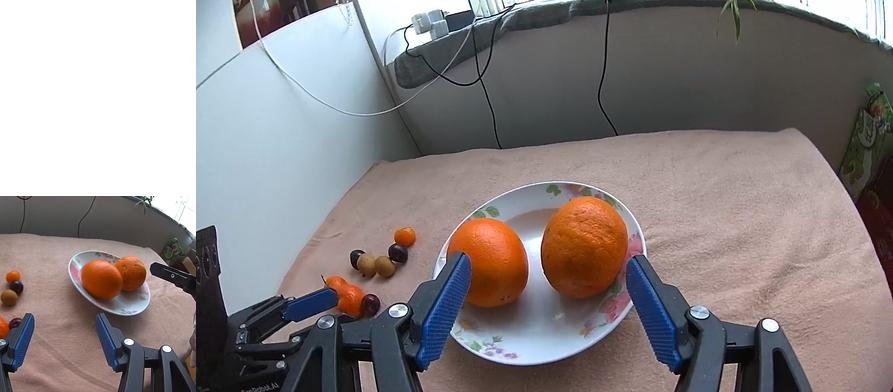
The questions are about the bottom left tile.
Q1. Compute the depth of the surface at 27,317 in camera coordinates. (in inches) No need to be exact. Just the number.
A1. 4

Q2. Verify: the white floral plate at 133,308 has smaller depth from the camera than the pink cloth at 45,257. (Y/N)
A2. Y

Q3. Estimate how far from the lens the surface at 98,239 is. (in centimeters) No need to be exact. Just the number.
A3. 44

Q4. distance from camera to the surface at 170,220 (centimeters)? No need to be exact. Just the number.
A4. 69

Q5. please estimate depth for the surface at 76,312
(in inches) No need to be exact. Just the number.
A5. 9

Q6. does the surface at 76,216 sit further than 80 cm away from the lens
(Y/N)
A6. N

